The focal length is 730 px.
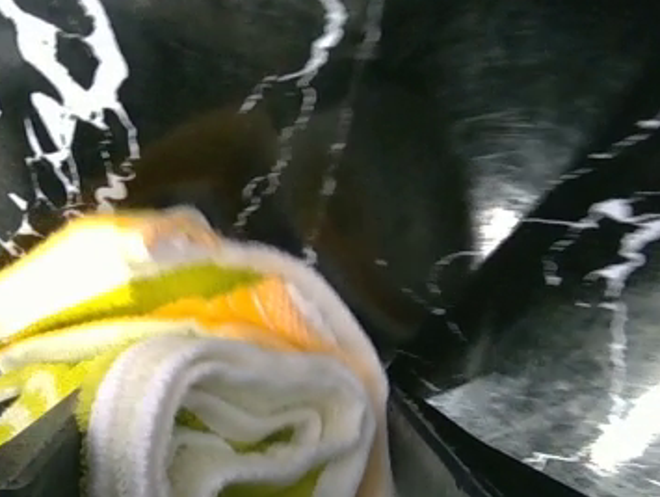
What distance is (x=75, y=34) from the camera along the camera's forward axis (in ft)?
0.38

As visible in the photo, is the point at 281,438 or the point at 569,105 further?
the point at 281,438

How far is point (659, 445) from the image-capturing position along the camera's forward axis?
5.02 inches

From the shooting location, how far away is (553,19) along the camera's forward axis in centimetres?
8.7

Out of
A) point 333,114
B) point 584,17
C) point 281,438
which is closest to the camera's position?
point 584,17

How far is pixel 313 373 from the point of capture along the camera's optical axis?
12.6cm

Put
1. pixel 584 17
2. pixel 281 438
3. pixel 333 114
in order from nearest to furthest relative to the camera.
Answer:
pixel 584 17, pixel 333 114, pixel 281 438

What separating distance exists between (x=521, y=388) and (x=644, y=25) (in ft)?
0.23

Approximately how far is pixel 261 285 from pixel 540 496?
6.1 centimetres

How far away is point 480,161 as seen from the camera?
103 millimetres

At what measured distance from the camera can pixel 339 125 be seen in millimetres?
108

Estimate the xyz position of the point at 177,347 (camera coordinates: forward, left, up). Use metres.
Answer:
(0.117, 0.025, -0.016)

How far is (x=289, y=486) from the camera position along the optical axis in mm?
127

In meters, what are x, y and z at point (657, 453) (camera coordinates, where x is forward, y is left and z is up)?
(0.129, -0.056, -0.035)

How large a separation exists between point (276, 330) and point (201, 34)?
0.166 ft

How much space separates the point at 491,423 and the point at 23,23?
111mm

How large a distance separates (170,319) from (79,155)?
1.45 inches

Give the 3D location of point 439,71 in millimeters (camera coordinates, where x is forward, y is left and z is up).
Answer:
(96, -14, 22)

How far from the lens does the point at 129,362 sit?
11.8 cm

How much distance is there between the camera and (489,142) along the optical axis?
10.0cm

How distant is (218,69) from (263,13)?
0.043 feet

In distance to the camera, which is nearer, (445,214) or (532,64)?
(532,64)
